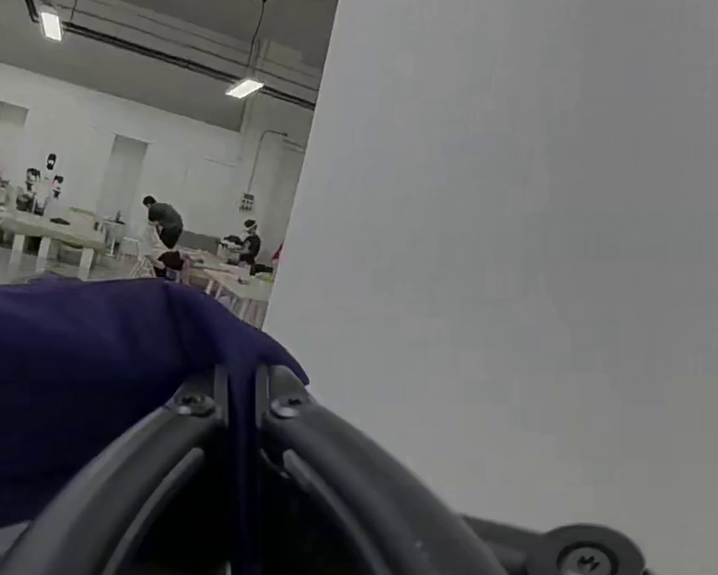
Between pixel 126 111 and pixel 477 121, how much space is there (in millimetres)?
7888

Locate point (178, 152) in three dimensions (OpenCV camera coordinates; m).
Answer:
(-3.070, -2.263, 7.471)

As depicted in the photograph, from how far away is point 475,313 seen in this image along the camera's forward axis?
57.7 centimetres

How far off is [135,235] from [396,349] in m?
7.645

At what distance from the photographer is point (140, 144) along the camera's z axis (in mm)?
7097

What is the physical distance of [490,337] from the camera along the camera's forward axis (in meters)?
0.550

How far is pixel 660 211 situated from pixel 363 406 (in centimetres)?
49.3

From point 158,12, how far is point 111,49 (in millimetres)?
1451

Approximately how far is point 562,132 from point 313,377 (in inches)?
23.05

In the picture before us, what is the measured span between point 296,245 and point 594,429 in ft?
2.436

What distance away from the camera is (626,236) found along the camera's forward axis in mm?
418

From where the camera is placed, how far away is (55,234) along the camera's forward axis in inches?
228.32

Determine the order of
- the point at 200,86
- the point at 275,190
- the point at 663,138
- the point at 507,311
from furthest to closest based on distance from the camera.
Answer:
the point at 275,190, the point at 200,86, the point at 507,311, the point at 663,138

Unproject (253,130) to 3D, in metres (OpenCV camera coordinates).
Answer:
(-1.887, -2.840, 8.174)

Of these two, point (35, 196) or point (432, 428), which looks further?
point (35, 196)

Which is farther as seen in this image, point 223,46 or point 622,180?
point 223,46

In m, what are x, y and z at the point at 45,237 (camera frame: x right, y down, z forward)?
(-4.494, -0.536, 5.868)

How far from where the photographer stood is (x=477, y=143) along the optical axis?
0.605 m

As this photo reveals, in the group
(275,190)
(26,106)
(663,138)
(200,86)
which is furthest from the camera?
(275,190)

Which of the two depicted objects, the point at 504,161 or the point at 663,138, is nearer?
the point at 663,138

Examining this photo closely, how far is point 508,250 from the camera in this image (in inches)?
21.46

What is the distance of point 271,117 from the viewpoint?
834.7 centimetres

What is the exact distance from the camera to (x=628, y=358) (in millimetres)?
401
